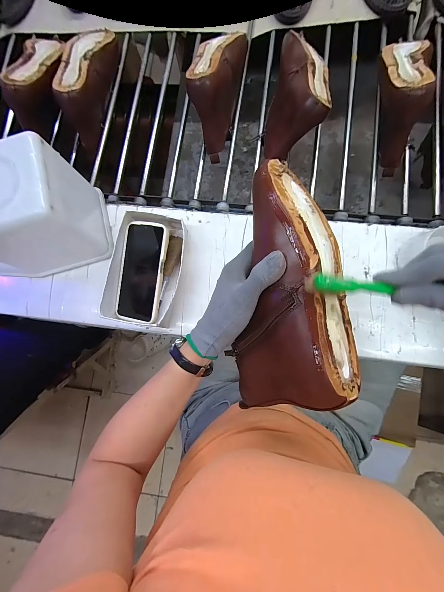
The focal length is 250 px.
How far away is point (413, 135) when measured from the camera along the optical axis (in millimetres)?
679

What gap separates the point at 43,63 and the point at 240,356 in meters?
0.697

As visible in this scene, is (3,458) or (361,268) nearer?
(361,268)

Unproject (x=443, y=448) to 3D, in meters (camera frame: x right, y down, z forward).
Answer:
(0.965, 0.664, 1.093)

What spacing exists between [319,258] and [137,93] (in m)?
0.612

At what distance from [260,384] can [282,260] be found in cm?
13.9

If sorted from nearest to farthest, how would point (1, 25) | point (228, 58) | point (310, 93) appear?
1. point (310, 93)
2. point (228, 58)
3. point (1, 25)

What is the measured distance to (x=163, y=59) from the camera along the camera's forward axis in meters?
0.584

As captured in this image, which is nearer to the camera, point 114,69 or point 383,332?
point 383,332

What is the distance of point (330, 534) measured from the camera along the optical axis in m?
0.176

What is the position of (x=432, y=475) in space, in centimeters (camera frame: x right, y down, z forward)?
(90.1, 76.8, 107.5)

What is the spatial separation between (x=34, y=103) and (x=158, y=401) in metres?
0.629

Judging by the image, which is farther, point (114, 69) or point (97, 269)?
point (114, 69)

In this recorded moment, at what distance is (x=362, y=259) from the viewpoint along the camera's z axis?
435mm

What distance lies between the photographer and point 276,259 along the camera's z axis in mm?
229

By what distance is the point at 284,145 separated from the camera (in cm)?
47.4

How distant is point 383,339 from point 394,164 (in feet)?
1.072

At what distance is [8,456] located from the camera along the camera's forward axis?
1258 millimetres

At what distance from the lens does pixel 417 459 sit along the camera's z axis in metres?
1.108

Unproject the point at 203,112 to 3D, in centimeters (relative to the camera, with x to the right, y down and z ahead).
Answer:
(-3.5, -33.9, 46.3)

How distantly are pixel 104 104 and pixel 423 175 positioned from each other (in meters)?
0.722

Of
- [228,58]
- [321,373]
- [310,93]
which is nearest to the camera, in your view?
[321,373]

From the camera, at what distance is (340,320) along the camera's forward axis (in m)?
0.237
